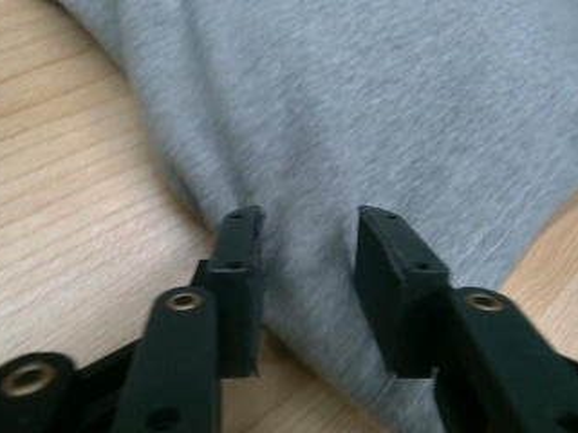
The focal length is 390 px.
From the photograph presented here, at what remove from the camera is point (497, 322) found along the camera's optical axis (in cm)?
6.5

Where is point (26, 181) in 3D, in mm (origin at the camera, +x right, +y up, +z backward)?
(-81, 11, -117)

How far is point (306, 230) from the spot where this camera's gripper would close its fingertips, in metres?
0.011

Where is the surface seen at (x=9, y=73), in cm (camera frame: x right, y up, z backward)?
(-9.8, 5.0, -13.2)

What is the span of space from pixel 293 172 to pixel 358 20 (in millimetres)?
85

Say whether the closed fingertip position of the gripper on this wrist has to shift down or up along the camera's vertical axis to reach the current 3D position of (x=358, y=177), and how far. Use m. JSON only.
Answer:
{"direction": "up", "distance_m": 0.019}

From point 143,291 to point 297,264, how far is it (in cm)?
4.6

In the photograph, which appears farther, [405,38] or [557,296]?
[405,38]

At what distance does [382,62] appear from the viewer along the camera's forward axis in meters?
0.153

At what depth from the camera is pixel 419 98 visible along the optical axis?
14.8 cm

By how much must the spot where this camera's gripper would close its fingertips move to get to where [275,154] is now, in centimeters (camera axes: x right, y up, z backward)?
(-0.8, 2.6, -0.1)

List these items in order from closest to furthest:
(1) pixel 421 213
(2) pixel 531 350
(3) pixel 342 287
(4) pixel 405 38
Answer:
(2) pixel 531 350 → (3) pixel 342 287 → (1) pixel 421 213 → (4) pixel 405 38

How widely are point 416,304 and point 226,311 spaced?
3.6 centimetres

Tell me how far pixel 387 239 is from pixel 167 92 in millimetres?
80

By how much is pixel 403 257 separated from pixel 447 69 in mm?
114

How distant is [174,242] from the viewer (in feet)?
0.388

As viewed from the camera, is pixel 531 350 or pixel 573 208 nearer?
pixel 531 350

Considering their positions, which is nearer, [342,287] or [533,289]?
[342,287]

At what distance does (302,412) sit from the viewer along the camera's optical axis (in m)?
0.105

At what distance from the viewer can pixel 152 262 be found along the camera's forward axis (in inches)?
4.49

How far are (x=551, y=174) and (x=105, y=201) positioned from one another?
0.502 ft

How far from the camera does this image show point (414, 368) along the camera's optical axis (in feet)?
0.259

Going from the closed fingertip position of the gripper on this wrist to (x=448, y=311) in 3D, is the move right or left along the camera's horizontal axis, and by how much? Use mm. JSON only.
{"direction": "right", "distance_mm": 24}

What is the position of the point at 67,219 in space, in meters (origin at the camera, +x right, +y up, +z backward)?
(-0.067, -0.001, -0.114)

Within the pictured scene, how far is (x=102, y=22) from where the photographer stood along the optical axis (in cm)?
13.6

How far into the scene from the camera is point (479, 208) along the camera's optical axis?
0.125m

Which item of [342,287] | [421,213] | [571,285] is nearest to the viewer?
[342,287]
